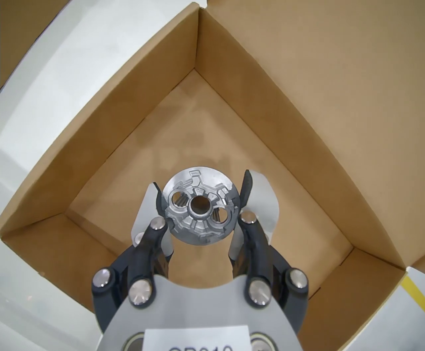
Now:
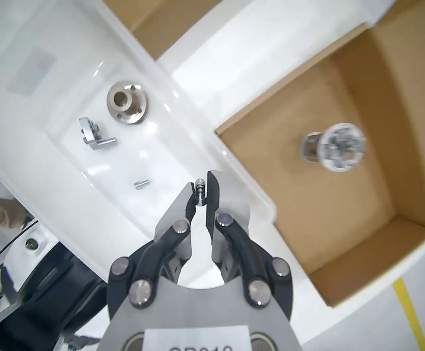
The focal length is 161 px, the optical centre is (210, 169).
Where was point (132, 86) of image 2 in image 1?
out of view
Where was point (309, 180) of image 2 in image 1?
hidden
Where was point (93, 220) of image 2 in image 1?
out of view
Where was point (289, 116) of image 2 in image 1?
[160, 160]
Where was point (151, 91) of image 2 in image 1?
out of view
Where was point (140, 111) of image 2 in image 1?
out of view
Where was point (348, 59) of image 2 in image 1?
[210, 69]
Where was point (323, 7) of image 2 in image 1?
[176, 8]
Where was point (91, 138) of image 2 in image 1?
out of view
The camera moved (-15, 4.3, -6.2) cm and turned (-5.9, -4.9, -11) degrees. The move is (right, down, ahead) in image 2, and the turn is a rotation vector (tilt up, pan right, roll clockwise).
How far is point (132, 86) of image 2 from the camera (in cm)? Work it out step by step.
Match in image 1: out of view, so can't triangulate
Depth by eye ≈ 21.9 cm
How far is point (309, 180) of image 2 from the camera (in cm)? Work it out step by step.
Match in image 1: hidden, so can't triangulate
Depth by eye ≈ 25.0 cm
